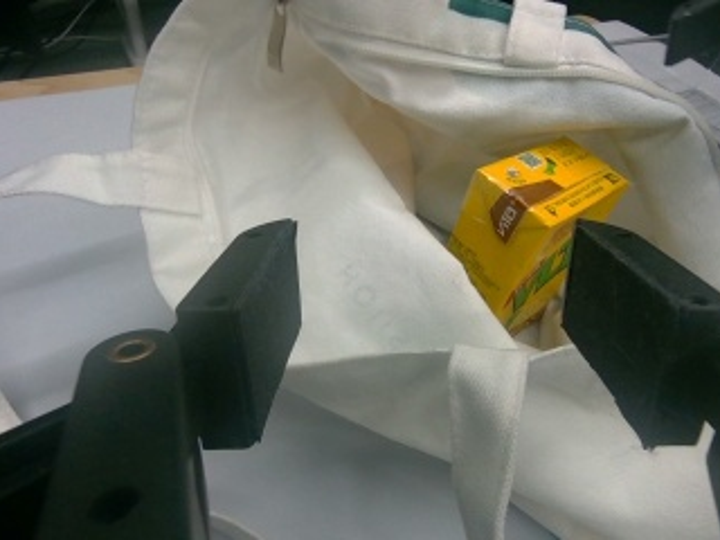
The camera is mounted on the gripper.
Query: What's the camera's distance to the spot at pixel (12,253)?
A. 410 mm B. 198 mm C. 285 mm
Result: C
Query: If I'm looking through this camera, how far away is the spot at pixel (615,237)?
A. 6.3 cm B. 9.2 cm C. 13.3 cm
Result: B
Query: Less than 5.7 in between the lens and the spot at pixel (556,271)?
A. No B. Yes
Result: A
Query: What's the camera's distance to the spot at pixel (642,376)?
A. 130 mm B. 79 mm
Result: B
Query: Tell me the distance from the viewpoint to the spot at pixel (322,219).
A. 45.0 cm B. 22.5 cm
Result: B
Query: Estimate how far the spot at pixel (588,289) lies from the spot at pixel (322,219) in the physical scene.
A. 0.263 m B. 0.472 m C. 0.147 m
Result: C
